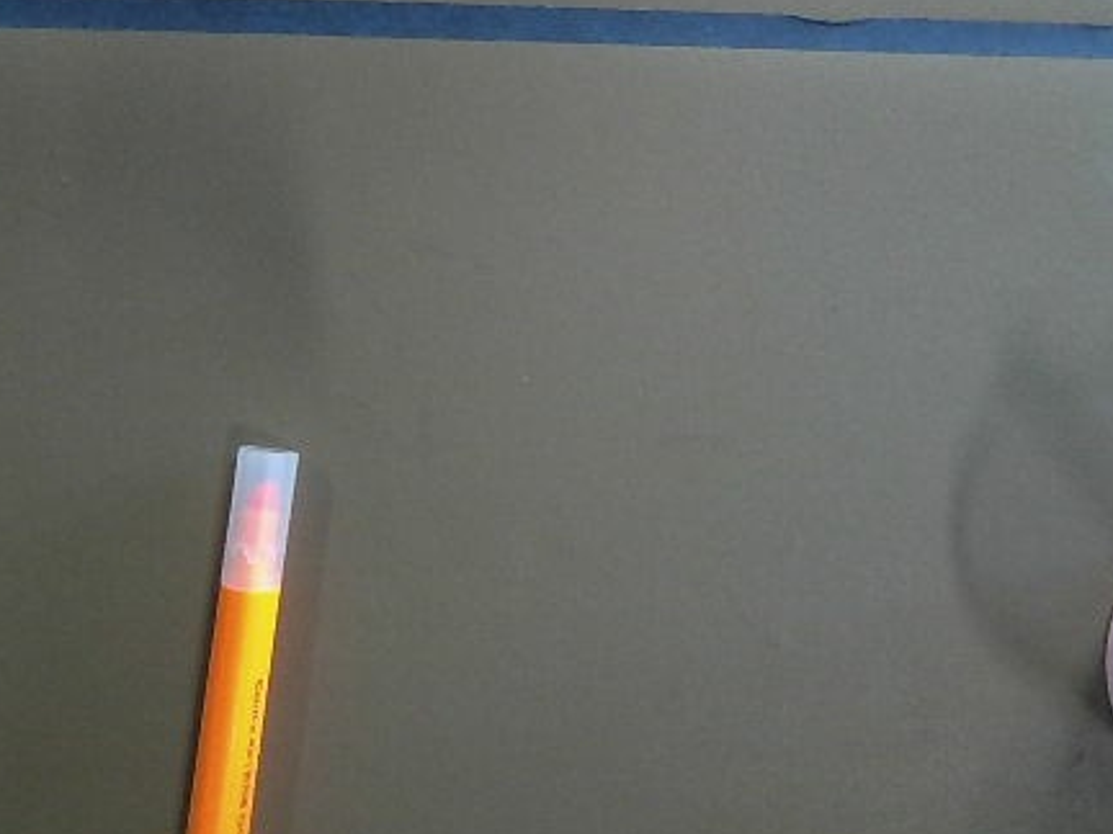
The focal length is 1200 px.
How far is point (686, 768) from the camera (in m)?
0.326
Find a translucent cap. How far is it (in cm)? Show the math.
Position in the image: (264, 480)
Edge pixels: (249, 591), (269, 448)
Apparent size = √((269 - 249)² + (591 - 448)²) = 144 px
Real size ≈ 3.7 cm
Distance = focal length × real size / apparent size = 1200 × 3.7 / 144 = 30.8 cm
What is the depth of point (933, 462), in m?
0.337
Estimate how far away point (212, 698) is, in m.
0.309
